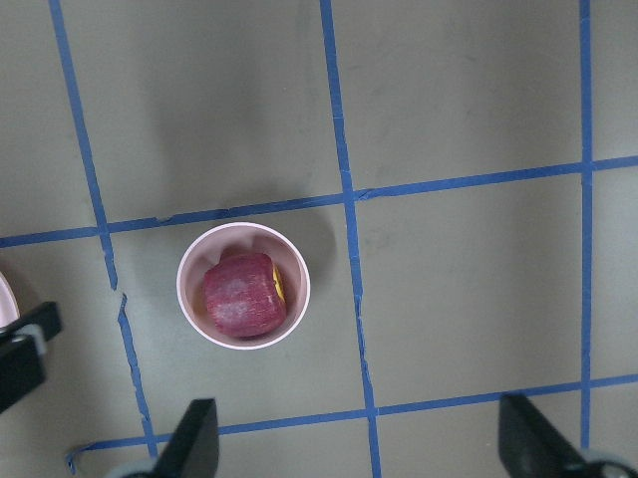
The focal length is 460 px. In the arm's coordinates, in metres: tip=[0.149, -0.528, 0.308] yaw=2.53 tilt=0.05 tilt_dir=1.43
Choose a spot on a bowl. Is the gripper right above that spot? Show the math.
Bowl: pixel (224, 241)
Spot straight below the gripper: (328, 252)
Offset right in the image ≈ -0.102 m
Offset up in the image ≈ 0.015 m
Image right, in the arm's axes = (cos(yaw), sin(yaw)) = (cos(2.53), sin(2.53)) = (-0.819, 0.574)
Image up, in the arm's axes = (-sin(yaw), cos(yaw)) = (-0.574, -0.819)
Move = offset right × image right + offset up × image up = -0.102 × (-0.819, 0.574) + 0.015 × (-0.574, -0.819) = (0.075, -0.071) m
New position = tip + move = (0.149, -0.528) + (0.075, -0.071) = (0.224, -0.599) m
Length of the move = √(0.075² + (-0.071)²) = 0.103 m
Lined up (within 0.02 m)? 0.103 ≥ 0.02, so no
